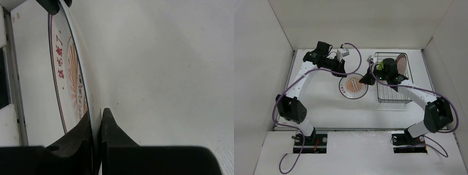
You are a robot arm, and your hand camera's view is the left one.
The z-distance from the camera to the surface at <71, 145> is 3.0in.
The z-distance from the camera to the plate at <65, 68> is 7.9in.
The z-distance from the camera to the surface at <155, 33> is 15.3in.
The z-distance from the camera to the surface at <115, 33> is 16.5in.
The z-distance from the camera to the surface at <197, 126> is 11.9in.
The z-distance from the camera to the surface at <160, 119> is 12.7in.
